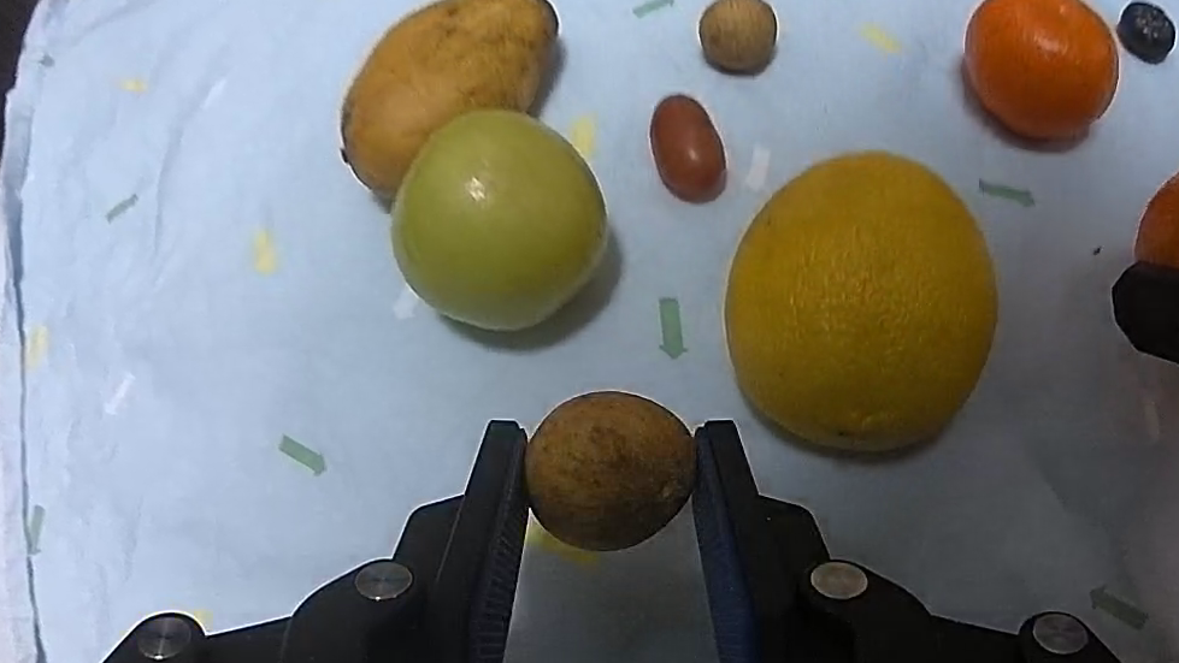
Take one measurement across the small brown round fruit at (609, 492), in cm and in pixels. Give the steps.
Actual size ≈ 2.5 cm
Edge pixels: (609, 391), (609, 551)
Apparent size = 551 − 391 = 160 px
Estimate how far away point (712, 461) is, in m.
0.104
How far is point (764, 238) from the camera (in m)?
0.135
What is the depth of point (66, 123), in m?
0.237
